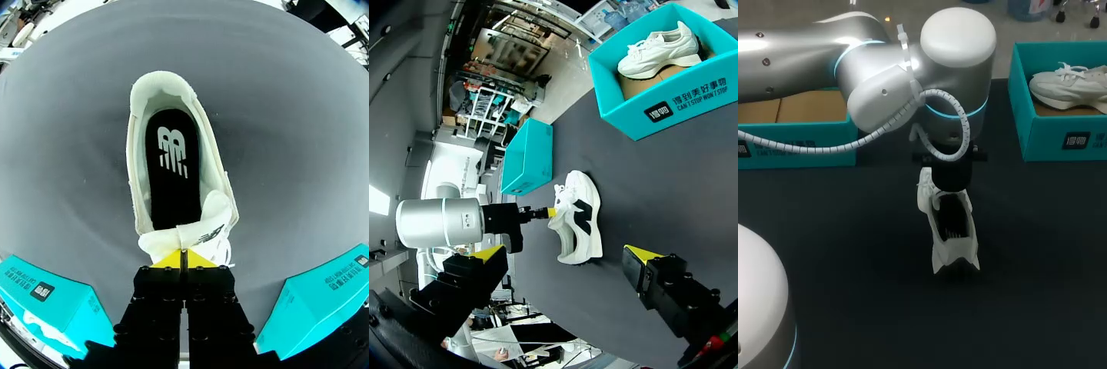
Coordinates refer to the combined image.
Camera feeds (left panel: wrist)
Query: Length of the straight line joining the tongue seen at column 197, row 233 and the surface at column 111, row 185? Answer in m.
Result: Somewhere around 0.163 m.
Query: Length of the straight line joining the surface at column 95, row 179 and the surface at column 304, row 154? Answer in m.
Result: Somewhere around 0.338 m.
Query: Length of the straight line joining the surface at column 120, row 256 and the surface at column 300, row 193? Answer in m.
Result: Somewhere around 0.321 m.
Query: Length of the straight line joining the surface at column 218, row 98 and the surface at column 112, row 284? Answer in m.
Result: Somewhere around 0.369 m.
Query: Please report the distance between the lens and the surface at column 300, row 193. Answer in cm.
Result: The depth is 22.4 cm.
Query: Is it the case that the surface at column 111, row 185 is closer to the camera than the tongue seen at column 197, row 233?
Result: No
